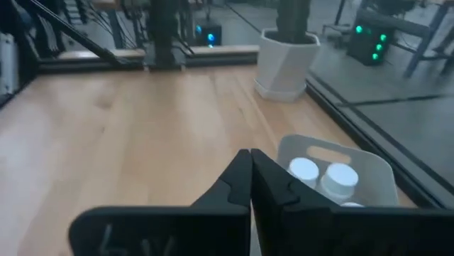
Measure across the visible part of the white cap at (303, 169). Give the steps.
True span ~ 3.6 cm
Endpoints: (292, 161), (317, 178)
Apparent span = sqrt((317 - 292)**2 + (178 - 161)**2) = 30 px
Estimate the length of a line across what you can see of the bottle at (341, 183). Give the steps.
True span ~ 4.0 cm
Endpoints: (325, 174), (354, 191)
Apparent span = sqrt((354 - 325)**2 + (191 - 174)**2) = 34 px
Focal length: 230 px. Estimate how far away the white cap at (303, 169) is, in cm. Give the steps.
Distance from the camera = focal length * true span / apparent span = 230 * 3.6 / 30 = 27.6 cm
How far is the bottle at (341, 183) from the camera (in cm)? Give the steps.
Distance from the camera = focal length * true span / apparent span = 230 * 4.0 / 34 = 27.1 cm
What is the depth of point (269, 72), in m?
0.536
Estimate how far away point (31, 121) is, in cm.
46.6
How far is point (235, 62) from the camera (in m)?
0.738
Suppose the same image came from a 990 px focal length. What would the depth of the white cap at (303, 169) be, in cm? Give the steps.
Distance from the camera = focal length * true span / apparent span = 990 * 3.6 / 30 = 118.8 cm
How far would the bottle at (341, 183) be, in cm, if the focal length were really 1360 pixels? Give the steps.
Distance from the camera = focal length * true span / apparent span = 1360 * 4.0 / 34 = 160.0 cm
